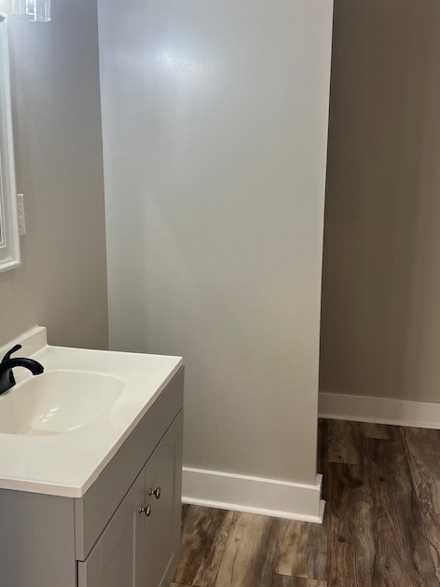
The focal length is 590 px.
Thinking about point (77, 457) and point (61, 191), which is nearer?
point (77, 457)

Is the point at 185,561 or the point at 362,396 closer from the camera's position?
the point at 185,561

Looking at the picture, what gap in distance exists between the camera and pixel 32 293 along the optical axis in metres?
1.87

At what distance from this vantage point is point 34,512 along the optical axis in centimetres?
117

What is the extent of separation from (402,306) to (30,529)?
2476mm

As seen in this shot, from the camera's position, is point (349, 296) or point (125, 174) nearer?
point (125, 174)

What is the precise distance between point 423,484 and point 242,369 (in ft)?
3.42

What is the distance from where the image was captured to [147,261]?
8.01 feet

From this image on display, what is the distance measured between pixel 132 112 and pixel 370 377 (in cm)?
196

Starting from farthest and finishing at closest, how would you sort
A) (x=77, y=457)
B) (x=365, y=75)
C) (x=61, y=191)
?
(x=365, y=75) > (x=61, y=191) > (x=77, y=457)

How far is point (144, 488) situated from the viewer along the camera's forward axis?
1.57 m

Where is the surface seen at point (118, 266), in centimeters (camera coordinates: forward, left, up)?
(247, 42, 12)

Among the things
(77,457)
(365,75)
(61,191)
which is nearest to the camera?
(77,457)

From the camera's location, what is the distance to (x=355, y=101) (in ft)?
9.97

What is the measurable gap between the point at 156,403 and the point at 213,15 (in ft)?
4.77

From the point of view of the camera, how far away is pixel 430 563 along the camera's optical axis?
2213 mm

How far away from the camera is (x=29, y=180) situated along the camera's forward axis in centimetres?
182

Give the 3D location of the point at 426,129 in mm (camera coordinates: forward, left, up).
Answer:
(3002, -1045, 829)

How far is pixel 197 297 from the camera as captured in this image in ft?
7.96

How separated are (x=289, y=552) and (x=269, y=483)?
0.30 metres

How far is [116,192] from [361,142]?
139 centimetres

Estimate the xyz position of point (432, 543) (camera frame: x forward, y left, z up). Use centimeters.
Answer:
(232, -81, -96)

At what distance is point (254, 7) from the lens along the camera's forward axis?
2.14m
